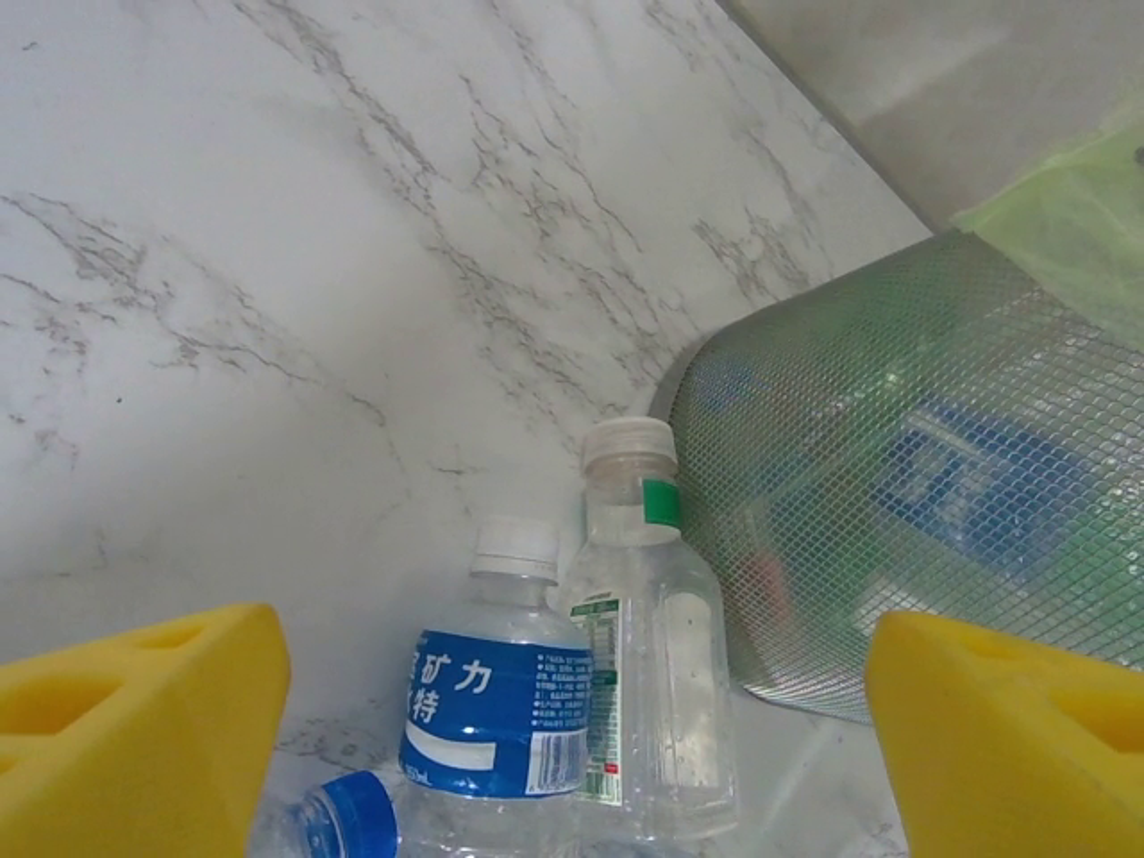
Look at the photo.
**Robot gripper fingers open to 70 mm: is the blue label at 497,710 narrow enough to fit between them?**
yes

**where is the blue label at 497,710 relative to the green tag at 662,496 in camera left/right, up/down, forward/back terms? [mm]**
left 61 mm, down 59 mm, back 76 mm

